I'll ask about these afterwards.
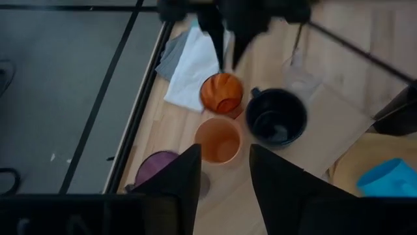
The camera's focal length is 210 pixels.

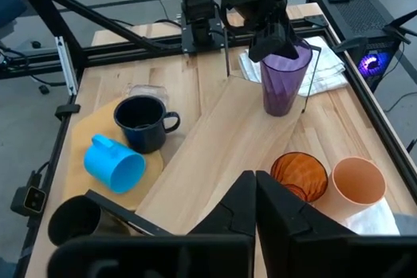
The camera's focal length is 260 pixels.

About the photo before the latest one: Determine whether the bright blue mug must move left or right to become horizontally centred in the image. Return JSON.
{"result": "left"}
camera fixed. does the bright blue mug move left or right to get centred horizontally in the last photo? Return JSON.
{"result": "right"}
